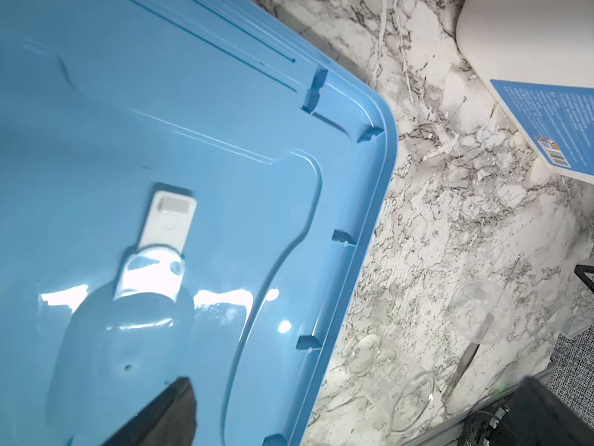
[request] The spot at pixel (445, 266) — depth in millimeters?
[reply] The camera is separated from the spot at pixel (445, 266) by 320 millimetres.
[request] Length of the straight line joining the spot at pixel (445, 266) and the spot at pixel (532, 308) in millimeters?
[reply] Measured in 3D, the distance from the spot at pixel (445, 266) to the spot at pixel (532, 308) is 308 millimetres.
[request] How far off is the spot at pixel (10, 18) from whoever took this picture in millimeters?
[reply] The distance from the camera to the spot at pixel (10, 18) comes out to 125 millimetres.
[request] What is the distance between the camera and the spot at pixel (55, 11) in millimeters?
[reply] The spot at pixel (55, 11) is at a depth of 129 millimetres.
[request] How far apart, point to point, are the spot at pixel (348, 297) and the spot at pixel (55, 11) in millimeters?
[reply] The estimated distance from the spot at pixel (55, 11) to the spot at pixel (348, 297) is 198 millimetres.
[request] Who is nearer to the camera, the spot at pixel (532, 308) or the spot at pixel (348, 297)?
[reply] Of the two, the spot at pixel (532, 308) and the spot at pixel (348, 297), the one nearest the camera is the spot at pixel (348, 297).
